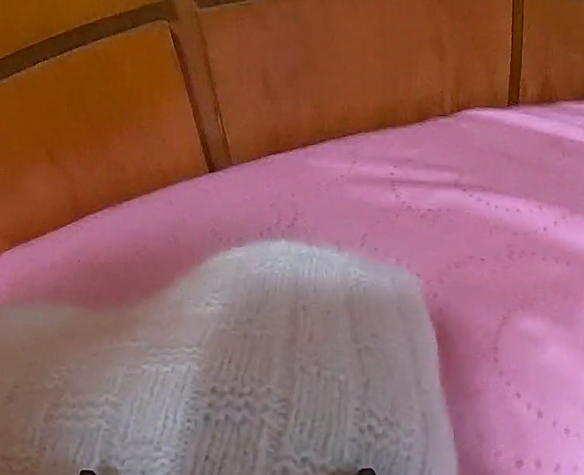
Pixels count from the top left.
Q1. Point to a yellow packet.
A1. not in frame

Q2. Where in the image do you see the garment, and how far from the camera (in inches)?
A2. (224,434), 4.6 in

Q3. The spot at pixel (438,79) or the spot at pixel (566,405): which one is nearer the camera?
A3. the spot at pixel (566,405)

